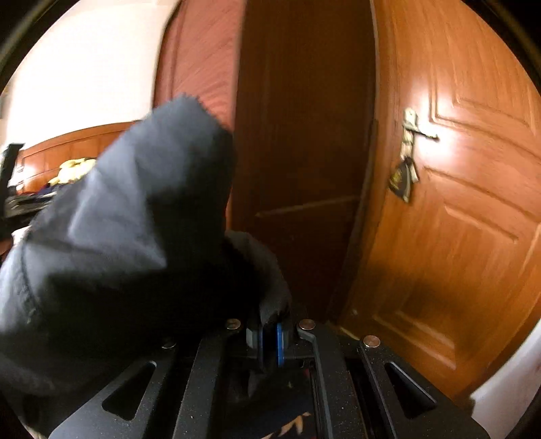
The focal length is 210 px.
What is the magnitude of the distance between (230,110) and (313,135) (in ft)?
0.813

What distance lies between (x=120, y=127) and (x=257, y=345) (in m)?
2.130

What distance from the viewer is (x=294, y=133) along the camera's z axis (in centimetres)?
49.0

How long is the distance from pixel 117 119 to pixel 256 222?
6.248ft

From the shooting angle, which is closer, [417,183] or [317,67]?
[317,67]

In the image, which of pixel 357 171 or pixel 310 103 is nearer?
pixel 310 103

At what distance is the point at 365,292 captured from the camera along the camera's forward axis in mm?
832

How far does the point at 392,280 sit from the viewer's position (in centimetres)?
71.4

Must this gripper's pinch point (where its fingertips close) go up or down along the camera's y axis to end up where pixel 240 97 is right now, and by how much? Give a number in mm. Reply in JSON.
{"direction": "up", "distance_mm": 313}

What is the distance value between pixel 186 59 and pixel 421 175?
37.96 inches

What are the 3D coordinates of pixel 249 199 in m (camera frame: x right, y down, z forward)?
(-0.042, -0.075, 0.490)

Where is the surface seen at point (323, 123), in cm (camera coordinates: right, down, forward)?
(15.7, -30.5, 53.2)

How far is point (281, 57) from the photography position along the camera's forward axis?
37.5cm

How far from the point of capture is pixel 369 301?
82.2cm

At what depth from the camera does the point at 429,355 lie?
565mm

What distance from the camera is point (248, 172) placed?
1.514ft

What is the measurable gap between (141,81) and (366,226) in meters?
2.196

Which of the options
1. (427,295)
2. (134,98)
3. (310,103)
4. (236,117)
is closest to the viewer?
(236,117)

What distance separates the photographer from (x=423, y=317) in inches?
23.71

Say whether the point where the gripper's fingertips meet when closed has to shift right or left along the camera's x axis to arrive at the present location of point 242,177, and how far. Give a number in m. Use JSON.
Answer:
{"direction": "left", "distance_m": 0.057}

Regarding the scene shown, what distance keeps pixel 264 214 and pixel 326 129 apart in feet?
1.017

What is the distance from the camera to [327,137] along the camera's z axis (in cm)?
56.2

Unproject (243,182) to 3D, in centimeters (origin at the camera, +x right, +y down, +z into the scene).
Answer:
(-5.4, -10.8, 46.4)

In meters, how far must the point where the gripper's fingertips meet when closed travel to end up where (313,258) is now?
0.628

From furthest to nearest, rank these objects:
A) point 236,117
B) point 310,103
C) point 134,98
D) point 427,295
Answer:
point 134,98 → point 427,295 → point 310,103 → point 236,117

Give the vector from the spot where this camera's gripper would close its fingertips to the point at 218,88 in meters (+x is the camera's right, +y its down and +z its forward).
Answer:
(-0.119, -0.378, 0.286)

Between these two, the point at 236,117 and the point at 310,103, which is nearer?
the point at 236,117
